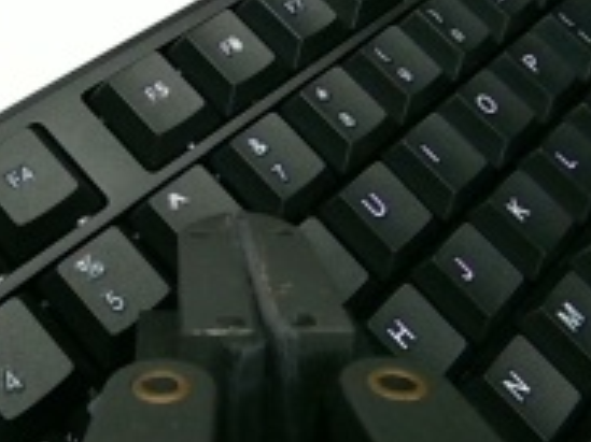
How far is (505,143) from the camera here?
143mm

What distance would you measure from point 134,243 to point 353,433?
5.2 cm

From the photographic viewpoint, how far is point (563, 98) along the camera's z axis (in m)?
0.157

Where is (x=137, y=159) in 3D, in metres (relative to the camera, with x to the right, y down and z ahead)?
(-0.027, -0.010, 0.117)

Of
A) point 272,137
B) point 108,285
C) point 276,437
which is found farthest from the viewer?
point 272,137

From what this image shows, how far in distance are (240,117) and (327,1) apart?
0.035 m

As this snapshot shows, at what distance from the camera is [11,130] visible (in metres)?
0.109

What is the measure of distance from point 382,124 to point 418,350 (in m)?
0.043

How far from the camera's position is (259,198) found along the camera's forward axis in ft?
0.386

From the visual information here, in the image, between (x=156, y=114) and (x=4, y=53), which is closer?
(x=156, y=114)

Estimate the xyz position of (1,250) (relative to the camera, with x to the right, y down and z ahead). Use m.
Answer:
(-0.044, 0.004, 0.100)

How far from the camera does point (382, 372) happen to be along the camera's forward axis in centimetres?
7.3

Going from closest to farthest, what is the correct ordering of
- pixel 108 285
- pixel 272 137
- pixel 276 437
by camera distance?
pixel 276 437 → pixel 108 285 → pixel 272 137

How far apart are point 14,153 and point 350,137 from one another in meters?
0.059

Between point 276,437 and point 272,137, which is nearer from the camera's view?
point 276,437

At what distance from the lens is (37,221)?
101 mm

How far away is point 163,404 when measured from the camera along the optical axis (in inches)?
2.52

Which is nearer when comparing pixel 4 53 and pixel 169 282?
pixel 169 282

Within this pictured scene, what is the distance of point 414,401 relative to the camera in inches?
2.70

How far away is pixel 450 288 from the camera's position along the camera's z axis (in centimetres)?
12.3

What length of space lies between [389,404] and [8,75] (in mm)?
108

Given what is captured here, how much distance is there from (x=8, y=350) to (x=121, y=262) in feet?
0.069

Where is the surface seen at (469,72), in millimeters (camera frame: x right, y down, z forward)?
(35, -31, 154)
